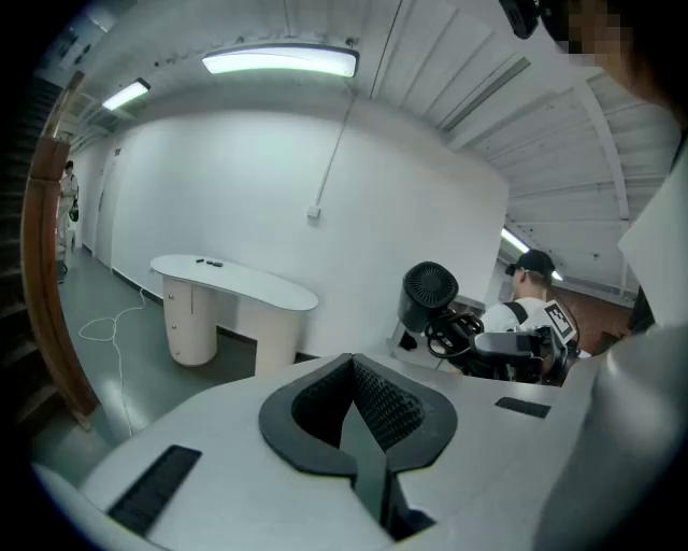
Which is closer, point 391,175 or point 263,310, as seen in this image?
point 263,310

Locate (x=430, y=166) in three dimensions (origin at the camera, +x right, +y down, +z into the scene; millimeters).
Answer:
(751, -971, 1198)

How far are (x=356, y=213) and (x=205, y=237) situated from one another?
1370mm

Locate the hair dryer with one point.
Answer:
(430, 293)

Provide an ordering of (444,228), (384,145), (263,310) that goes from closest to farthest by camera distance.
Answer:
(263,310)
(384,145)
(444,228)

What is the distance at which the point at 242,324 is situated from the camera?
1356mm

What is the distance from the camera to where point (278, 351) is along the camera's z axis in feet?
3.209

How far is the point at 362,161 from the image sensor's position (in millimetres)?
1169

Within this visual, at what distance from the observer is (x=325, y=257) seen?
1297 mm

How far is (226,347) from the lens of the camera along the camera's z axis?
1226 mm

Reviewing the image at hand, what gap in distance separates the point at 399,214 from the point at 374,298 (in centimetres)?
74.2

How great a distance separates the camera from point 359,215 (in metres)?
1.251

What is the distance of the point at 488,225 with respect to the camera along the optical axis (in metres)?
1.328

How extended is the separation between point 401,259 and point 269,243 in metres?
1.112

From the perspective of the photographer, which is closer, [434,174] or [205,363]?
[205,363]

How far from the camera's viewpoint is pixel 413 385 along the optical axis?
67 millimetres

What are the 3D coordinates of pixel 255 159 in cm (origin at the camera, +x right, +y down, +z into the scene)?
(-77.6, -97.9, 110.5)

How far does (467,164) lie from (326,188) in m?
1.417
